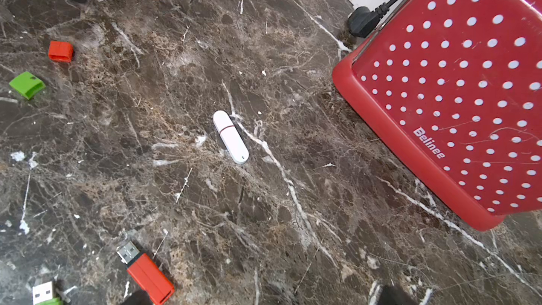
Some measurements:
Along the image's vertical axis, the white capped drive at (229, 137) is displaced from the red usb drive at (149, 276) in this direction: up.
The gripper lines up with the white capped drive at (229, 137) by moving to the left.
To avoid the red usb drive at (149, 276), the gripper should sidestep right.
